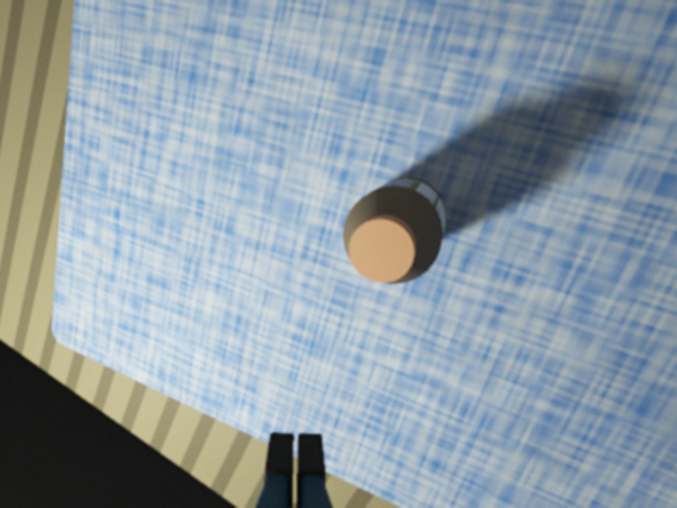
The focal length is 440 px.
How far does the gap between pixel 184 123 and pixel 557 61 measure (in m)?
0.257

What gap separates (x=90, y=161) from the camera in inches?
14.37

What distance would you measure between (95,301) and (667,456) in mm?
463

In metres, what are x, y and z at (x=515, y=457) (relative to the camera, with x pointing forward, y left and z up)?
(0.333, -0.127, -0.148)

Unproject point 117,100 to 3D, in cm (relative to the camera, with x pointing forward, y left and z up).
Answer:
(34.5, 18.2, 12.6)

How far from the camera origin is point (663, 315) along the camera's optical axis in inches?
11.35

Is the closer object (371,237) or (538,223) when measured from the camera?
(371,237)

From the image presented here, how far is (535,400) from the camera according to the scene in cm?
32.0

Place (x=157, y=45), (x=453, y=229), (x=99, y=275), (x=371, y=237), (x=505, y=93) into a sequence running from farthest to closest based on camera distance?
(x=99, y=275)
(x=157, y=45)
(x=453, y=229)
(x=505, y=93)
(x=371, y=237)

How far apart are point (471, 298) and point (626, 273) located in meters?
0.090

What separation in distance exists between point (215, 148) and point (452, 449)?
29.4cm

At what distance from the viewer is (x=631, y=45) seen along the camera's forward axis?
26.0 centimetres

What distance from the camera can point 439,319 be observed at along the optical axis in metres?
0.323

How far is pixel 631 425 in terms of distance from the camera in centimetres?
30.8

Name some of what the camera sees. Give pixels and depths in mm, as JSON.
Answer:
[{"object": "bottle", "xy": [391, 234], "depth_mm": 203}]

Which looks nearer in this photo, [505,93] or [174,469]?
[505,93]

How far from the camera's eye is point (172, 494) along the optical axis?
0.588 meters

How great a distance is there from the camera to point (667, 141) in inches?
10.51
